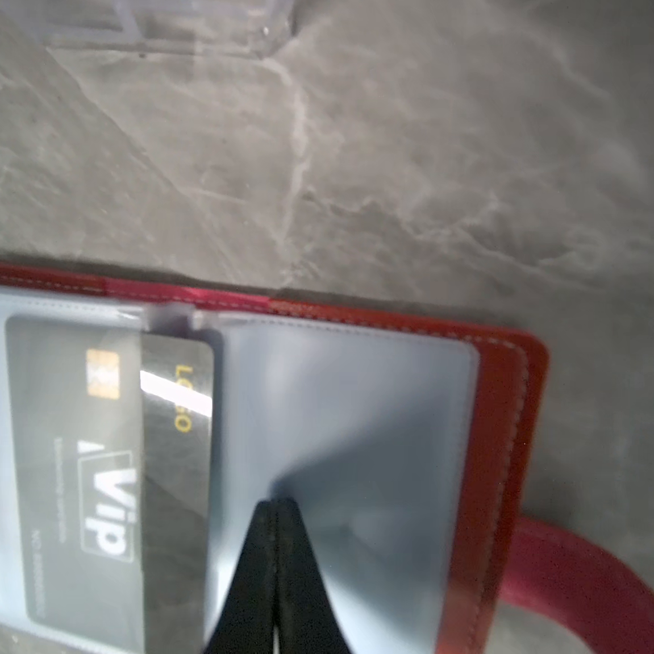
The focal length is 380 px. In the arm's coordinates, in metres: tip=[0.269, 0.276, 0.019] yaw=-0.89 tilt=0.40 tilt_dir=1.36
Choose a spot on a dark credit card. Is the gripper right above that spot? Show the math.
Dark credit card: at (109, 499)
Going straight down, the gripper lands at: (273, 506)
Error right in the picture ≈ -0.045 m
Error up in the picture ≈ -0.001 m
Picture right, in the arm's axes = (cos(yaw), sin(yaw)) = (cos(-0.89), sin(-0.89)) = (0.629, -0.777)
Picture up, in the arm's axes = (-sin(yaw), cos(yaw)) = (0.777, 0.629)
Move = error right × picture right + error up × picture up = -0.045 × (0.629, -0.777) + (-0.001) × (0.777, 0.629) = (-0.029, 0.034) m
Goal = tip + move = (0.269, 0.276) + (-0.029, 0.034) = (0.240, 0.310) m
Length of the move = √((-0.029)² + 0.034²) = 0.045 m
Lined up (within 0.02 m)? 0.045 ≥ 0.02, so no
